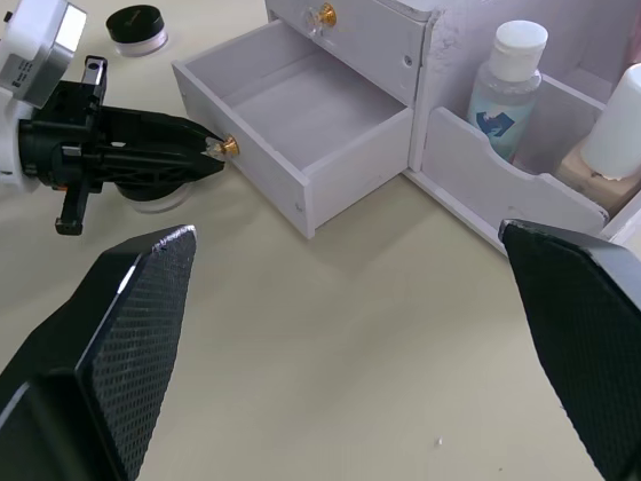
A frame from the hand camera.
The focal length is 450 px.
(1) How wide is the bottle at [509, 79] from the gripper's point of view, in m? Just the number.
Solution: 0.03
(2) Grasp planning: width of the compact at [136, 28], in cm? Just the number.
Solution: 5
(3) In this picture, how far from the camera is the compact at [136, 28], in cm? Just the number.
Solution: 42
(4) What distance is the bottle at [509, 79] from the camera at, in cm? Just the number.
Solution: 22
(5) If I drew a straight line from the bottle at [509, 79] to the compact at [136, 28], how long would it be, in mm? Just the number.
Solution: 344
